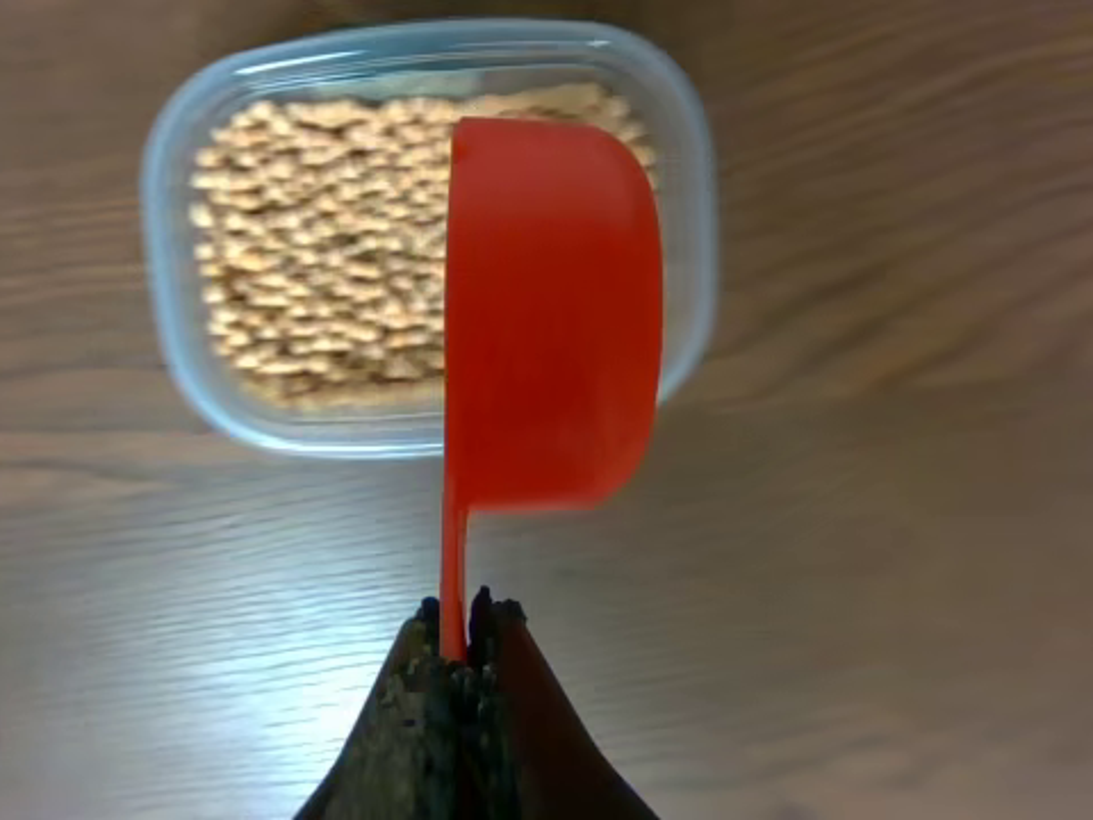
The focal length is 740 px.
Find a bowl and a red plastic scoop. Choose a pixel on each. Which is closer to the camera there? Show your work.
Bowl: at (445, 58), depth: about 20.5 cm
Red plastic scoop: at (552, 304), depth: about 8.8 cm
Compare the depths: 8.8 < 20.5
Answer: red plastic scoop
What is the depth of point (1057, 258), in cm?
28.3
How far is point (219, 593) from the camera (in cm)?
30.1
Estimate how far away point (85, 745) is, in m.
0.311
